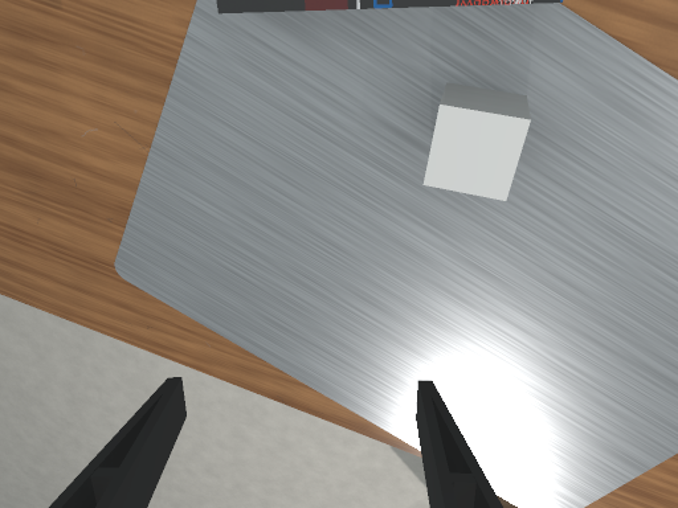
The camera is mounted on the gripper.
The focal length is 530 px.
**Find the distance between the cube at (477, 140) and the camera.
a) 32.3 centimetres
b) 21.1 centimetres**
b

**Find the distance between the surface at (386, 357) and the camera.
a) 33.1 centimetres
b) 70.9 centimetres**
a

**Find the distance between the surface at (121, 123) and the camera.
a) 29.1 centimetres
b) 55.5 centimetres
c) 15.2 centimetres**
a

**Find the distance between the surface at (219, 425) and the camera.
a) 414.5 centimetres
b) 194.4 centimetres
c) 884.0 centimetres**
b

